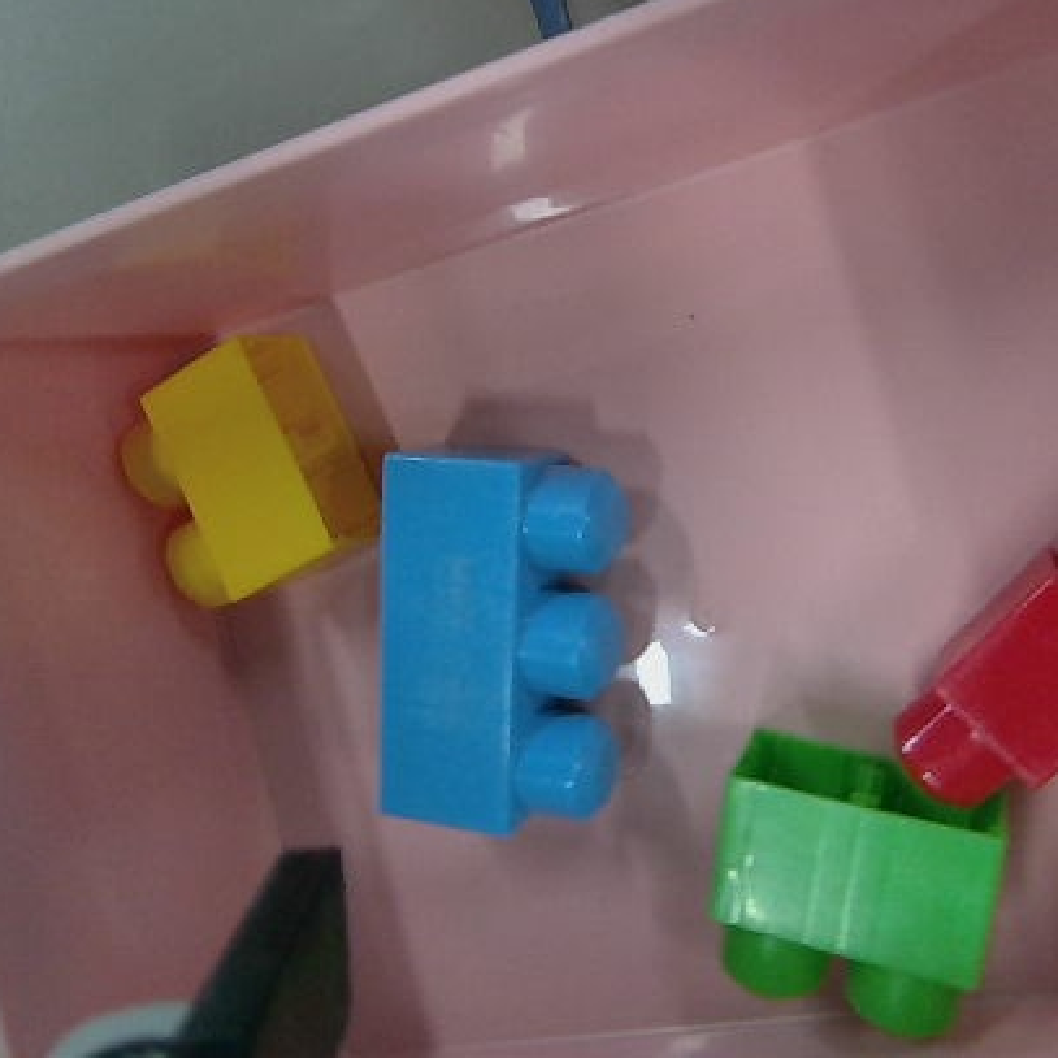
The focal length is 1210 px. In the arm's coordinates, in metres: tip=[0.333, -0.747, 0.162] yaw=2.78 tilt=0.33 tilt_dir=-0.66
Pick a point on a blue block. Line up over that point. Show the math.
Blue block: pixel (497, 648)
Where the gripper would land: (856, 647)
Offset right in the image ≈ -0.083 m
Offset up in the image ≈ 0.004 m
Image right, in the arm's axes = (cos(yaw), sin(yaw)) = (cos(2.78), sin(2.78)) = (-0.935, 0.354)
Image up, in the arm's axes = (-sin(yaw), cos(yaw)) = (-0.354, -0.935)
Move = offset right × image right + offset up × image up = -0.083 × (-0.935, 0.354) + 0.004 × (-0.354, -0.935) = (0.076, -0.033) m
Target = tip + move = (0.333, -0.747) + (0.076, -0.033) = (0.409, -0.780) m
Length of the move = √(0.076² + (-0.033)²) = 0.083 m
Lined up before moving (within 0.02 m)? 0.083 ≥ 0.02, so no
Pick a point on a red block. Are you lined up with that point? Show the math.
Red block: pixel (1046, 666)
Where the gripper would land: (856, 647)
Offset right in the image ≈ 0.044 m
Offset up in the image ≈ 0.005 m
Image right, in the arm's axes = (cos(yaw), sin(yaw)) = (cos(2.78), sin(2.78)) = (-0.935, 0.354)
Image up, in the arm's axes = (-sin(yaw), cos(yaw)) = (-0.354, -0.935)
Move = offset right × image right + offset up × image up = 0.044 × (-0.935, 0.354) + 0.005 × (-0.354, -0.935) = (-0.043, 0.011) m
Target = tip + move = (0.333, -0.747) + (-0.043, 0.011) = (0.290, -0.736) m
Length of the move = √((-0.043)² + 0.011²) = 0.044 m
Lined up (within 0.02 m)? 0.044 ≥ 0.02, so no
